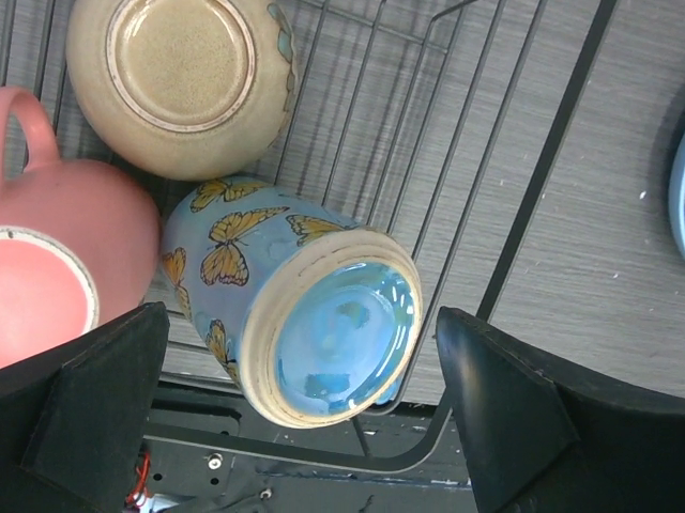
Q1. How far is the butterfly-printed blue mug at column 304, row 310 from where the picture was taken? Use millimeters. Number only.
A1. 157

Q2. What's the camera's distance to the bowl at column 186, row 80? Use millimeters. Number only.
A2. 184

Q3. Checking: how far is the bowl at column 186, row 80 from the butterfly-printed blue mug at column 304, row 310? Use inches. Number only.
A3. 4.2

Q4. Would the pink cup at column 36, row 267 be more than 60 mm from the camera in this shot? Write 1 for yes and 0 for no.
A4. 1

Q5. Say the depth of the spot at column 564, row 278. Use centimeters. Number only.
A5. 35.6

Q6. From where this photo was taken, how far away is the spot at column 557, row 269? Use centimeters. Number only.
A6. 35.3

